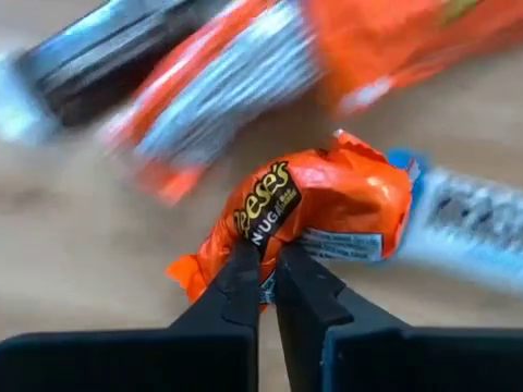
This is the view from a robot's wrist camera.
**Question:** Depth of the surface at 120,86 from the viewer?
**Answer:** I'd estimate 0.103 m.

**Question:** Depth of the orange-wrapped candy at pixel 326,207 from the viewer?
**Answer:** I'd estimate 0.097 m.

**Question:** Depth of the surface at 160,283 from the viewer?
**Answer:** I'd estimate 0.122 m.

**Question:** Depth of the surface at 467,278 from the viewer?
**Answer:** I'd estimate 0.120 m.

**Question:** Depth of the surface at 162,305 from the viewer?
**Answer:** I'd estimate 0.123 m.

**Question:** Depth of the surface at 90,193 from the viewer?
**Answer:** I'd estimate 0.118 m.

